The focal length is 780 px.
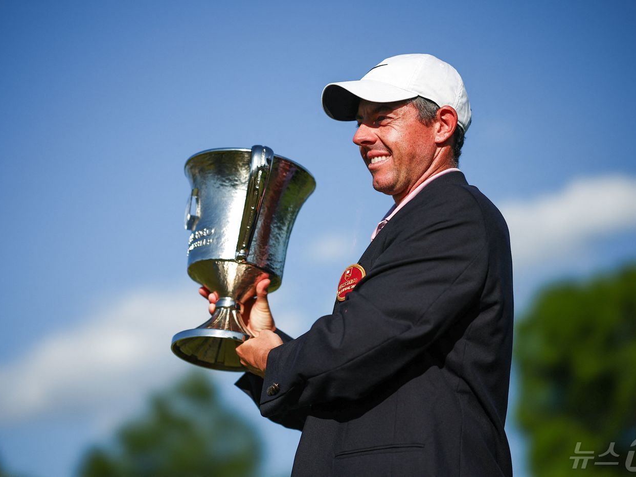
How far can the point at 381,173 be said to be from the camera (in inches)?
133

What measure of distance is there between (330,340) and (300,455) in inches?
18.6

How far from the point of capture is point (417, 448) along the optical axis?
2.53 m

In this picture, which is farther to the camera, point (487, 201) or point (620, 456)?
point (620, 456)

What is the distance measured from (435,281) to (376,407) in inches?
19.0

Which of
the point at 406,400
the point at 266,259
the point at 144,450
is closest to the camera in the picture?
the point at 406,400

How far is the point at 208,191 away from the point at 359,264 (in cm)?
141

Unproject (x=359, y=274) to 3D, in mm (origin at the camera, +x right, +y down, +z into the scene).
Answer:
(160, 142, 3058)

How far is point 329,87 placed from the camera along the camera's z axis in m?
3.53

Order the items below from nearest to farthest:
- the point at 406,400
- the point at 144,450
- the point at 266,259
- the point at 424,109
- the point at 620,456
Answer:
1. the point at 406,400
2. the point at 424,109
3. the point at 266,259
4. the point at 620,456
5. the point at 144,450

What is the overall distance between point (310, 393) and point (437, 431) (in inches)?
17.9

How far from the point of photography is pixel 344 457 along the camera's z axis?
268 cm

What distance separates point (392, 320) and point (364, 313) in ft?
0.34

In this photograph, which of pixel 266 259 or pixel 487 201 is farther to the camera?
pixel 266 259

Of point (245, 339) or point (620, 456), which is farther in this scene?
point (620, 456)

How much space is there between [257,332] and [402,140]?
1.40 m

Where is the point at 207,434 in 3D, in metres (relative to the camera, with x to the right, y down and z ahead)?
(-3.46, 6.15, 24.59)

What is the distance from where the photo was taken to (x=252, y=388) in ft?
13.2

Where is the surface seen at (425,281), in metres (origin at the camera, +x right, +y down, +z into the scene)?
(0.36, 0.15, 2.66)

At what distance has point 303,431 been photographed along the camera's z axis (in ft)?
9.57

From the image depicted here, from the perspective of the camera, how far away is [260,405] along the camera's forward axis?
113 inches

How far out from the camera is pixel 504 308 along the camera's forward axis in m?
2.86

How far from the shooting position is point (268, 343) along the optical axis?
3.19 metres
